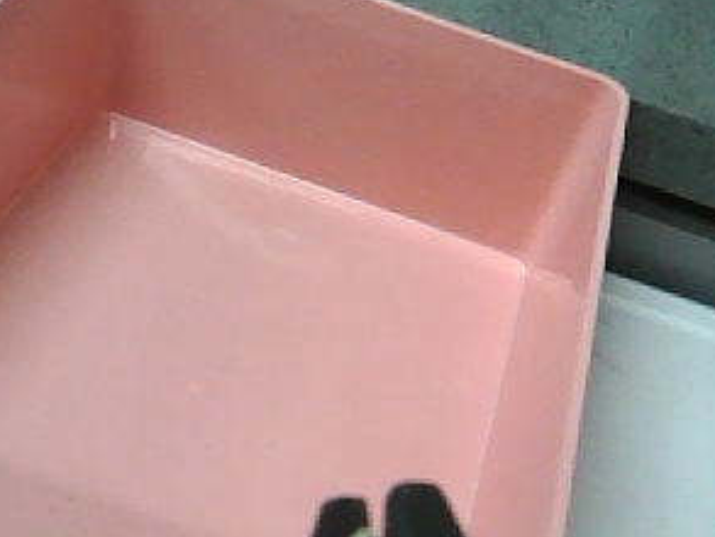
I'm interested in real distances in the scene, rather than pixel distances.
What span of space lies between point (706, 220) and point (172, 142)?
0.253m

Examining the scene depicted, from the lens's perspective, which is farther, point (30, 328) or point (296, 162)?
point (296, 162)

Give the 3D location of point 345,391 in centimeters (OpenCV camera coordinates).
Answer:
(-0.5, 4.8, 46.8)

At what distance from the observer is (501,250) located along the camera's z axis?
0.560 metres

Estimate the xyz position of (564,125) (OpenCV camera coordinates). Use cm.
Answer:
(9.0, -6.2, 51.7)

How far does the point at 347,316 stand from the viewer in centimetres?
50.3

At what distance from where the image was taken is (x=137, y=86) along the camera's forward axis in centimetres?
55.6

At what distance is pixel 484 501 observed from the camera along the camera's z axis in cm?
42.2

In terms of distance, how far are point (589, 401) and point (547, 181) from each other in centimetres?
9.9

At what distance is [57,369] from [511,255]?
222 mm

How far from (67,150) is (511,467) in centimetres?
25.4

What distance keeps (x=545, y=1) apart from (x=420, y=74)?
93 millimetres

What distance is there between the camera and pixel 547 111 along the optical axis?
1.688 ft

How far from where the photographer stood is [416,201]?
21.94 inches

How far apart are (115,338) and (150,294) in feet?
0.095

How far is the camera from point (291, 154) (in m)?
0.559

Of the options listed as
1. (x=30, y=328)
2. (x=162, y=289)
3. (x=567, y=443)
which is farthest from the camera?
(x=162, y=289)

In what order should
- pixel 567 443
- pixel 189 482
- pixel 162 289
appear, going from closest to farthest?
pixel 567 443 < pixel 189 482 < pixel 162 289

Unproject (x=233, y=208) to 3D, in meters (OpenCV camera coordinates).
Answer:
(-0.056, -0.027, 0.537)

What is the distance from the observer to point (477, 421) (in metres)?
0.475

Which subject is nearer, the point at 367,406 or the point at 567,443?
the point at 567,443

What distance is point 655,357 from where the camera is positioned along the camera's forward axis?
541 mm
